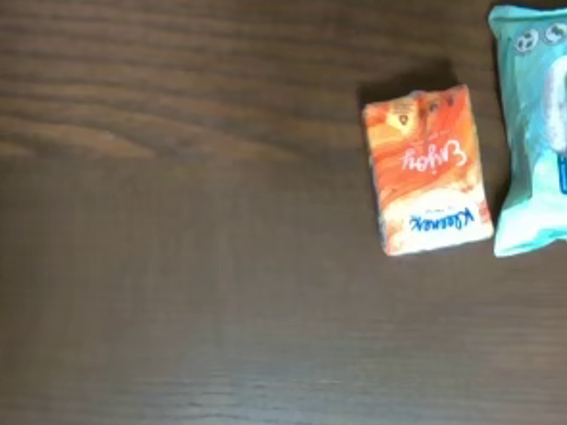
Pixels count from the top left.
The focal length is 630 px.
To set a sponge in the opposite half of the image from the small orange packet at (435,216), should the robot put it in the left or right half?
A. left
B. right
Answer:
A
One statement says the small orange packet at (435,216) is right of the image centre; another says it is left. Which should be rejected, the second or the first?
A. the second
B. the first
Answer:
A
